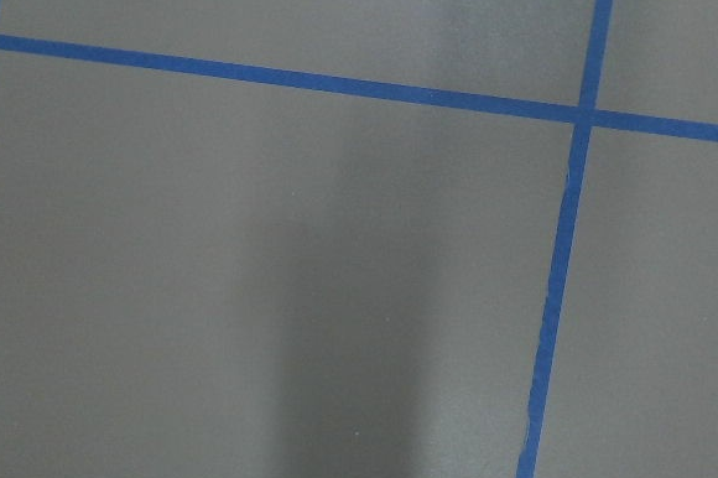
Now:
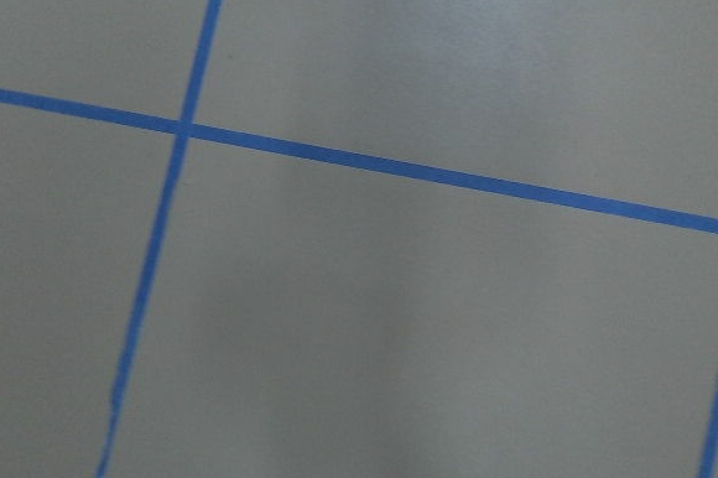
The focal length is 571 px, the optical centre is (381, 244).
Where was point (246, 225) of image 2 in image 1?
[48, 137]
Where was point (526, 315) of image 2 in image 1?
[334, 217]
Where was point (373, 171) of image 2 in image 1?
[172, 72]
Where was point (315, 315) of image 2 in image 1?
[118, 226]
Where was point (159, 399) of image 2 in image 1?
out of view
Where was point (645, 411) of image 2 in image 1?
[463, 317]
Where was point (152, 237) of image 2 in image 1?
out of view
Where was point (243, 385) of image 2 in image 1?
[50, 302]
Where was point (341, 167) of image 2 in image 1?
[139, 70]
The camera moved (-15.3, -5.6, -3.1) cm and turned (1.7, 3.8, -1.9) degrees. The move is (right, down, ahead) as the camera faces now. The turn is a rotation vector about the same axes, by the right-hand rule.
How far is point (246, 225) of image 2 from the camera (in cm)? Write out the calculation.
In image 1: (48, 137)
Lens distortion: small
Without the rotation = (48, 137) rotated by (-1.7, -3.8, 1.9) degrees = (1, 138)
Parallax in x = 1 - 246 = -245 px
Pixels from centre = 1 - 381 = -380 px
Depth = (focal length * move right - pixels from centre * move ahead) / parallax = (571 * (-15.3) - (-380) * (-3.1)) / (-245) = (-8736.3 - 1178) / (-245) = -9914.3 / (-245) = 40.5 cm
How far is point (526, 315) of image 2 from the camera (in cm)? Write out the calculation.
In image 1: (334, 217)
Lens distortion: small
Without the rotation = (334, 217) rotated by (-1.7, -3.8, 1.9) degrees = (296, 232)
Parallax in x = 296 - 526 = -230 px
Pixels from centre = 296 - 381 = -85 px
Depth = (focal length * move right - pixels from centre * move ahead) / parallax = (571 * (-15.3) - (-85) * (-3.1)) / (-230) = (-8736.3 - 263.5) / (-230) = -8999.8 / (-230) = 39.1 cm
